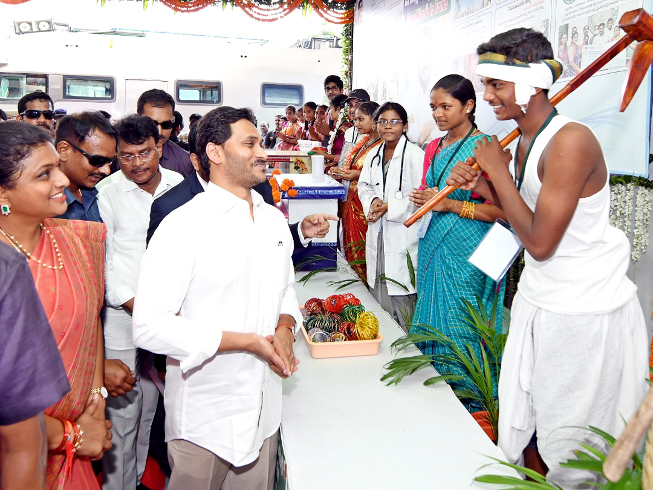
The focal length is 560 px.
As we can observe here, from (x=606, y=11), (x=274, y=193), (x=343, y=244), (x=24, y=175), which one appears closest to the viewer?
(x=24, y=175)

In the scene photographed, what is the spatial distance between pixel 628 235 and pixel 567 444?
174 centimetres

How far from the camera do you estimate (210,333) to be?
59.7 inches

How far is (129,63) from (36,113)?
6.13 meters

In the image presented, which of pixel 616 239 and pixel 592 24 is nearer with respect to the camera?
pixel 616 239

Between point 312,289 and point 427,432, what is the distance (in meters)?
1.60

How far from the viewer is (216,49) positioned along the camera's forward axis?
1054 centimetres

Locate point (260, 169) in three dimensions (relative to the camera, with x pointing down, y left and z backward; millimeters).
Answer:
(-235, 202, -1718)

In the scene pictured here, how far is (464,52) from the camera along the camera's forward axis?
5.08 metres

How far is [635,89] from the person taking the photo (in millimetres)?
2038

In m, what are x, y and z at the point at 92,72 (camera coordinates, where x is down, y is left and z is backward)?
(-3.11, 4.21, -10.06)

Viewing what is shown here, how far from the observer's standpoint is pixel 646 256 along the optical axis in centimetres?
289

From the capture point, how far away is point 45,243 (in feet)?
5.05

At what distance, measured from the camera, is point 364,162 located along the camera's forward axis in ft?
14.7

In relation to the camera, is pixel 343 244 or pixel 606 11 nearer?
pixel 606 11

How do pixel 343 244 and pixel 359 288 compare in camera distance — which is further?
pixel 343 244

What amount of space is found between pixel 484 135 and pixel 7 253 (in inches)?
88.3

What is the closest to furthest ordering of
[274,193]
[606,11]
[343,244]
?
[606,11], [274,193], [343,244]

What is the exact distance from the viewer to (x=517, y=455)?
1.81 m

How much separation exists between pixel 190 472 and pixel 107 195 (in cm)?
127

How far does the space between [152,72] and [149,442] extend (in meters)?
8.91

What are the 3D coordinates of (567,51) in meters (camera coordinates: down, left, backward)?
(-1.24, -1.55, -3.53)

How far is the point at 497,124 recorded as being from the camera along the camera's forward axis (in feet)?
14.4
